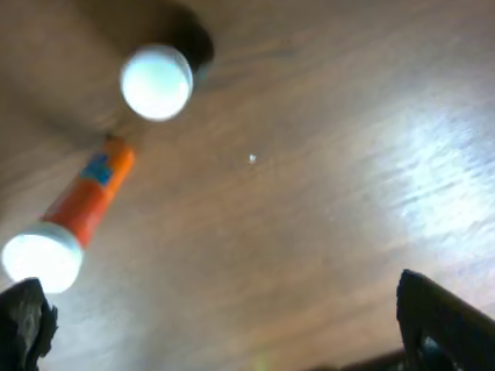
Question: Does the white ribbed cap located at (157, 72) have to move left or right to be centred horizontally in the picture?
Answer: right

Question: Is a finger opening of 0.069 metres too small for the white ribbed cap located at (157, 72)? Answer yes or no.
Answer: no

